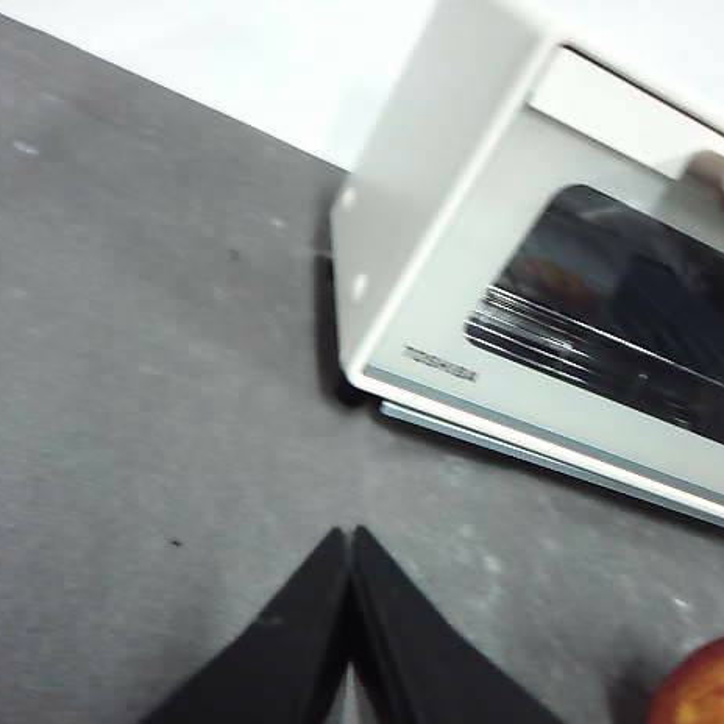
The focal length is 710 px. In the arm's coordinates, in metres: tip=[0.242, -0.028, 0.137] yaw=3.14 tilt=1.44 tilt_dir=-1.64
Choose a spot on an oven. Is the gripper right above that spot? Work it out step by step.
Oven: at (589, 297)
Going straight down, the gripper lands: below the image
Offset right in the image ≈ 0.119 m
Offset up in the image ≈ 0.213 m
Image right, in the arm's axes = (cos(yaw), sin(yaw)) = (cos(3.14), sin(3.14)) = (-1.000, 0.002)
Image up, in the arm's axes = (-sin(yaw), cos(yaw)) = (-0.002, -1.000)
Move = offset right × image right + offset up × image up = 0.119 × (-1.000, 0.002) + 0.213 × (-0.002, -1.000) = (-0.119, -0.213) m
New position = tip + move = (0.242, -0.028) + (-0.119, -0.213) = (0.123, -0.241) m
Distance to move = √((-0.119)² + (-0.213)²) = 0.244 m
Lined up (within 0.02 m)? 0.244 ≥ 0.02, so no
